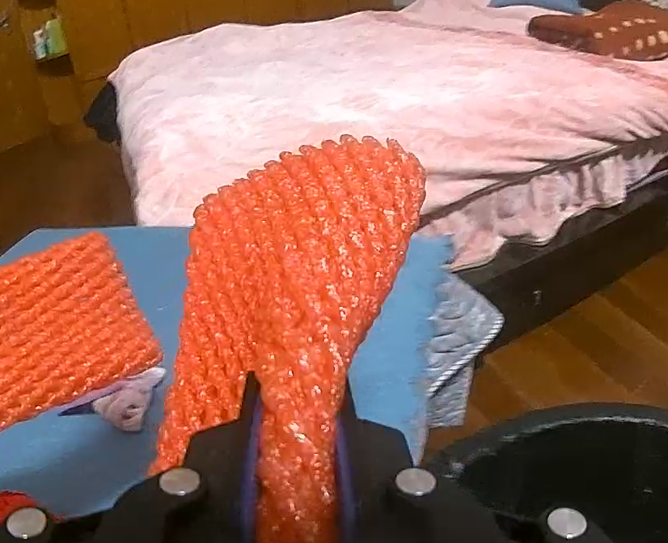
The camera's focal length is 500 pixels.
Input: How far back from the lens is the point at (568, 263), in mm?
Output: Estimated at 999 millimeters.
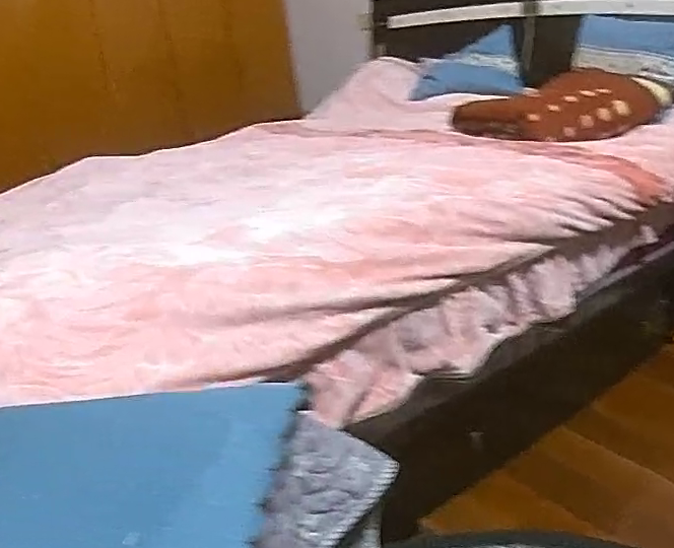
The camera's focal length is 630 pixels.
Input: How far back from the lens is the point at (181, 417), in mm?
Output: Estimated at 524 millimeters.
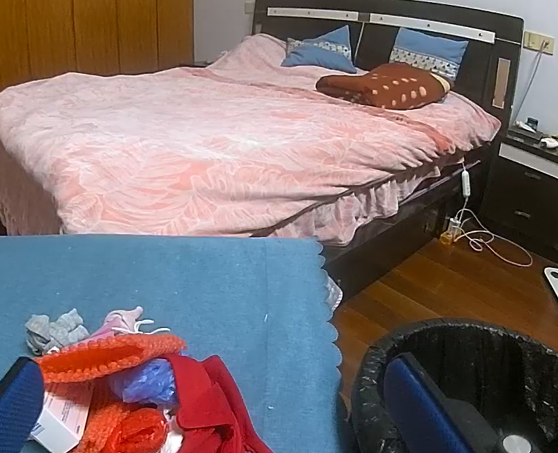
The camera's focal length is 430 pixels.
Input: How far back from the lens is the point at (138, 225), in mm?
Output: Estimated at 744 millimeters.
